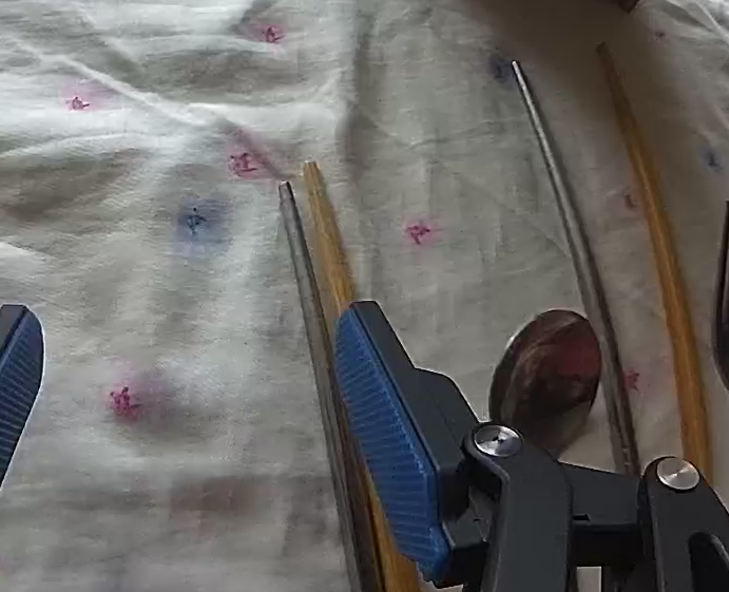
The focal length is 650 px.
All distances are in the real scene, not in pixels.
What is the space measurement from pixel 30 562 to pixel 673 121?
9.49 inches

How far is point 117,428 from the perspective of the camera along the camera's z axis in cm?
12.6

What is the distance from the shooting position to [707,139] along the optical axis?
225mm

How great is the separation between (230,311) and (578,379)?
8.3cm

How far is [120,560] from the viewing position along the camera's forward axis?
4.60 inches

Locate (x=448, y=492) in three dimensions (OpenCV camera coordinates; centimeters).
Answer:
(1.2, 2.6, 8.4)

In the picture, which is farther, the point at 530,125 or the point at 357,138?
the point at 530,125

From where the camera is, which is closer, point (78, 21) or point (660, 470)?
point (660, 470)

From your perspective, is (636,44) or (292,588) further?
(636,44)

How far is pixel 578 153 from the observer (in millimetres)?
198

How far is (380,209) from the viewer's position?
0.17 meters

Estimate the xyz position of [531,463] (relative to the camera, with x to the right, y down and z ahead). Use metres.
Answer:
(0.024, 0.024, 0.087)

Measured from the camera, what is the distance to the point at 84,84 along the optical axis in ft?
0.49

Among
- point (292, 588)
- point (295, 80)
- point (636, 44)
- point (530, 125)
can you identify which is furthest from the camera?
point (636, 44)

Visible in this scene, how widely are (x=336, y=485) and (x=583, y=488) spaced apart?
6.2cm

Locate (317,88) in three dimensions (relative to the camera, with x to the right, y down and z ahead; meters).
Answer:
(-0.012, -0.057, 0.173)

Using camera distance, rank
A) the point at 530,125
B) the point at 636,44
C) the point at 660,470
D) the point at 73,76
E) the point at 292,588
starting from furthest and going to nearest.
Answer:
the point at 636,44, the point at 530,125, the point at 73,76, the point at 292,588, the point at 660,470

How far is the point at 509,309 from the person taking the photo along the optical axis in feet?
0.55

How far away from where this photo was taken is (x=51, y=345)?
4.97 inches

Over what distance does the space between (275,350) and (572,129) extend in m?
0.12

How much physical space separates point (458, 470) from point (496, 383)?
66mm

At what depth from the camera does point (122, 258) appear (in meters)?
0.14

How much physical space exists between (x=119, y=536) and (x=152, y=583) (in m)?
0.01
